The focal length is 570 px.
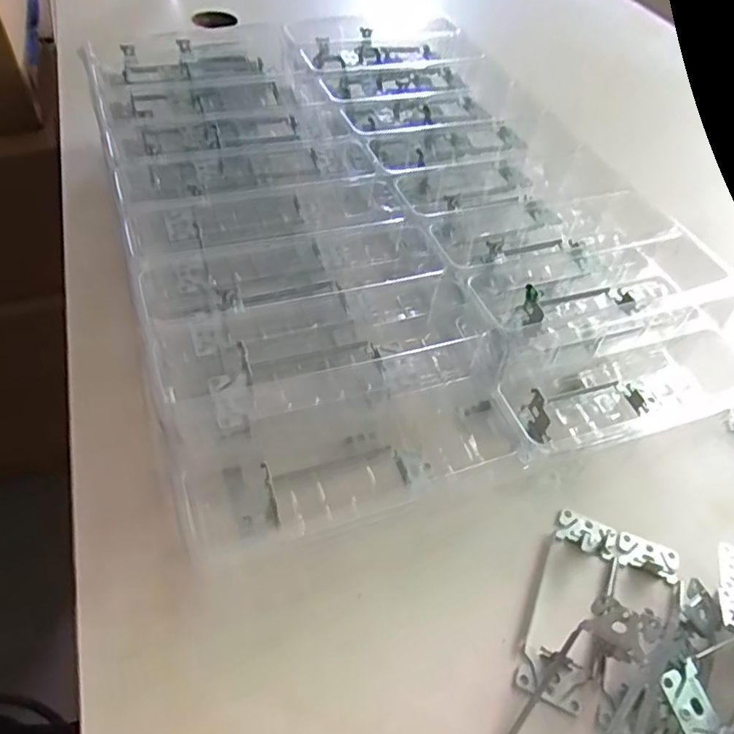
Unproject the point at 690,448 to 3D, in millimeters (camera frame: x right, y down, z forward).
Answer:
(211, 54, 366)

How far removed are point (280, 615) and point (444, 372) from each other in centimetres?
15.0

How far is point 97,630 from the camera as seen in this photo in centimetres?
28.3

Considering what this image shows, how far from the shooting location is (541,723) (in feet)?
0.854

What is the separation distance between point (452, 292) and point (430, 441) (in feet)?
0.288

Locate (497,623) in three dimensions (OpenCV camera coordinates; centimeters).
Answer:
(6.6, 13.0, 28.1)

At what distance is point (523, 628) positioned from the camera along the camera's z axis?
28.7 cm

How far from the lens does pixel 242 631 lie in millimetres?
278

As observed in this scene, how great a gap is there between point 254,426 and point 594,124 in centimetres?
82.3

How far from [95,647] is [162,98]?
395mm

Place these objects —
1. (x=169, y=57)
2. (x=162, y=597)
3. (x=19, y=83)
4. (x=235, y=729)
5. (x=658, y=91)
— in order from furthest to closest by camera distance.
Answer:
(x=658, y=91) > (x=19, y=83) > (x=169, y=57) > (x=162, y=597) > (x=235, y=729)

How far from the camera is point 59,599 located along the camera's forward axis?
3.636 feet

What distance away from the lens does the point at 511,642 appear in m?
0.281

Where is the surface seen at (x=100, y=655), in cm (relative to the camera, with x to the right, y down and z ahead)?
(-13.1, 14.2, 27.8)

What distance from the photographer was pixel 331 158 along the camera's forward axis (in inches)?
16.55

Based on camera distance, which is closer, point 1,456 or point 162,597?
point 162,597

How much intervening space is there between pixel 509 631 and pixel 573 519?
0.081 metres

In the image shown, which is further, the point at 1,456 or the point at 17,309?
the point at 1,456

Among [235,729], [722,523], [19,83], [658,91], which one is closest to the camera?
[235,729]

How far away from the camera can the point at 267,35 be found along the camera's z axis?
1.636 ft

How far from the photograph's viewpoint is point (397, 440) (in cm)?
30.5

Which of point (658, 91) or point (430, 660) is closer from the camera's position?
point (430, 660)

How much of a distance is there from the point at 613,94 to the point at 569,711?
2.787 feet
